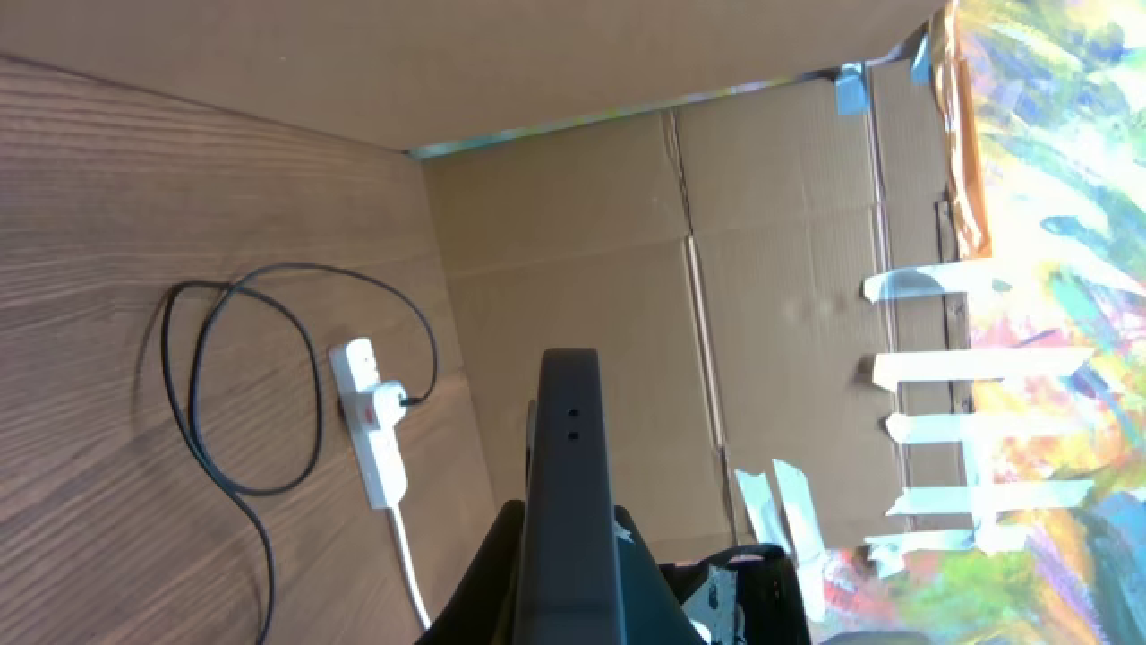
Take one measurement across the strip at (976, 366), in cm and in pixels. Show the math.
Real size: about 33.4 cm
Opposite edges: (872, 372), (1083, 361)
Apparent size = sqrt((1083 - 872)^2 + (372 - 361)^2) = 211 px
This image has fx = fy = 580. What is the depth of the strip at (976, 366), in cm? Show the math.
Distance = focal length * real size / apparent size = 580 * 33.4 / 211 = 91.8 cm
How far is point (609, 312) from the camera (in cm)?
102.1
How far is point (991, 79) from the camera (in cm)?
89.5
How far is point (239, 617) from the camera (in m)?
0.48
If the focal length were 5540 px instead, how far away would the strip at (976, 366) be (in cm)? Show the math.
Distance = focal length * real size / apparent size = 5540 * 33.4 / 211 = 876.9 cm
